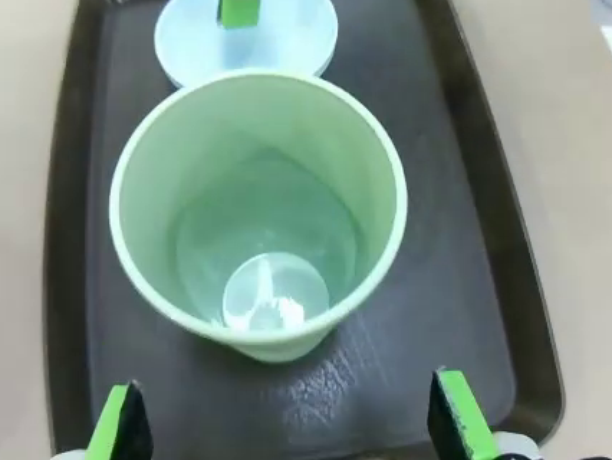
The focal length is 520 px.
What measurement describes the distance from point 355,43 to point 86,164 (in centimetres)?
21.2

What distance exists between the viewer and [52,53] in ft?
1.225

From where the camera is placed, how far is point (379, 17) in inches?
15.10

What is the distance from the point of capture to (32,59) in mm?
372

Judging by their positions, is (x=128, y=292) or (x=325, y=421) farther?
(x=128, y=292)

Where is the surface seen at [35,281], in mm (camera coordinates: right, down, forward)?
(-176, 32, 307)

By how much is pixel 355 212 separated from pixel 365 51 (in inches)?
8.26

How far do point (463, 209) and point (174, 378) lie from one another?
0.678ft

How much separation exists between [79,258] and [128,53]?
165mm

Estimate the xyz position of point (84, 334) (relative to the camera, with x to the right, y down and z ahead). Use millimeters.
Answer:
(-133, 62, 289)

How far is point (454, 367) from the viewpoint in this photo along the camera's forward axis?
0.287m

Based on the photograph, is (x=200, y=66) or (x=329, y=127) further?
(x=200, y=66)

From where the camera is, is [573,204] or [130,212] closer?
[130,212]

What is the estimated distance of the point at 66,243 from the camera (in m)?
0.297

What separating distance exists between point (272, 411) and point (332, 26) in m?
0.233

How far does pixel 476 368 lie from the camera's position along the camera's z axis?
289 millimetres

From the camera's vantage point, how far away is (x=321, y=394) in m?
0.283

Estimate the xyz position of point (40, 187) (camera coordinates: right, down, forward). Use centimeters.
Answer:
(-18.4, -3.0, 33.1)

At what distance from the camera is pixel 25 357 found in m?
0.289

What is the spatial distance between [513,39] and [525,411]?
0.291m

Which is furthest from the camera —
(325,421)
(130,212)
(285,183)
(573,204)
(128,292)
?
(573,204)

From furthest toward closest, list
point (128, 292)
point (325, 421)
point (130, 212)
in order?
point (128, 292)
point (325, 421)
point (130, 212)

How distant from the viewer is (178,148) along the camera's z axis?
18.0 centimetres
